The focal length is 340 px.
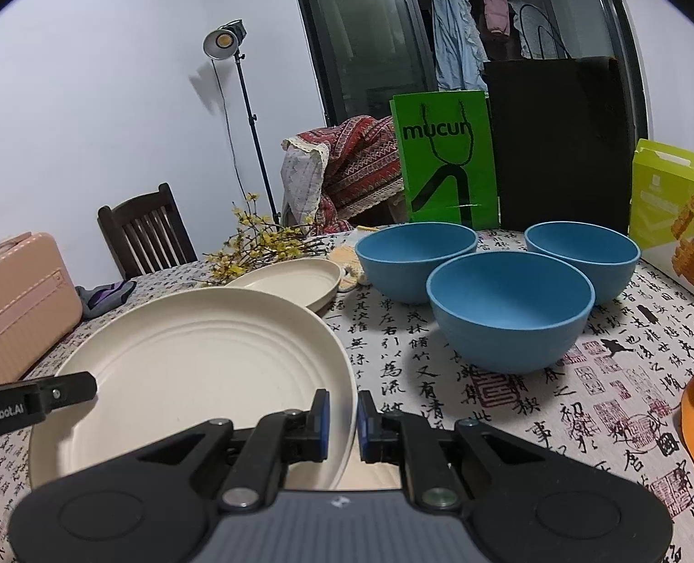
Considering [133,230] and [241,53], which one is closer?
[133,230]

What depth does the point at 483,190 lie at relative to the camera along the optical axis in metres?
0.60

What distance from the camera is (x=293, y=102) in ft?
5.89

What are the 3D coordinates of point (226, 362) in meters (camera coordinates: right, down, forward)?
(-0.070, 0.046, 0.186)

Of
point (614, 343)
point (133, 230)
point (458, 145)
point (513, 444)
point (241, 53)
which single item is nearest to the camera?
point (513, 444)

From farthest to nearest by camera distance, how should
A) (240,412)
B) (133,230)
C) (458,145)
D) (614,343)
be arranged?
(133,230)
(458,145)
(614,343)
(240,412)

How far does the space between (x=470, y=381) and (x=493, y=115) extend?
504 millimetres

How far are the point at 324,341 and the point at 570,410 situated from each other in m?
0.21

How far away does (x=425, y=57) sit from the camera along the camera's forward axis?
173.6 cm

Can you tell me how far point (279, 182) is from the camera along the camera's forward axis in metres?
1.89

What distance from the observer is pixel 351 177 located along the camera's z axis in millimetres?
1158

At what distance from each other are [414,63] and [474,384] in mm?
2119

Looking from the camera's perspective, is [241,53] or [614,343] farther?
[241,53]

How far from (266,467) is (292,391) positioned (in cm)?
10.6

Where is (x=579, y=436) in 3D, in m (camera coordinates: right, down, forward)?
(0.175, 0.110, 0.190)

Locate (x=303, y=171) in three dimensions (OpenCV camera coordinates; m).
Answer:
(-0.147, -0.378, 1.111)

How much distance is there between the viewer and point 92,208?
0.86 meters

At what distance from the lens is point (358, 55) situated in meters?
1.80

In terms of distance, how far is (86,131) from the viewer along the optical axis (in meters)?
0.82

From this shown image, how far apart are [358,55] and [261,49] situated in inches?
23.40

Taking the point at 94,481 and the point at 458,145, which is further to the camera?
the point at 458,145

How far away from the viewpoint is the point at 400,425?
3.56 inches

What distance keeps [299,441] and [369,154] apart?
116.7 centimetres
